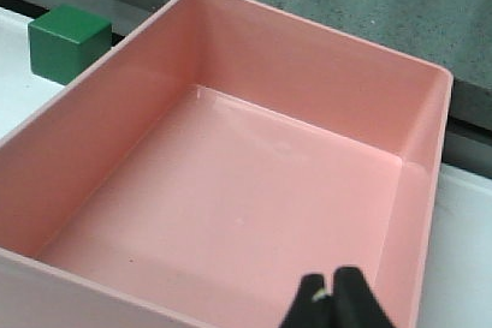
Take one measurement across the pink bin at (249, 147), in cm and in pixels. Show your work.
Actual size ≈ 23.8 cm
Edges: (10, 134), (422, 280)
Size in pixels = √((422 − 10)² + (280 − 134)²) = 437 px
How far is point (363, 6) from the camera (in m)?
0.59
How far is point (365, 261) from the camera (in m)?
0.45
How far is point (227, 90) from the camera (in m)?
0.56
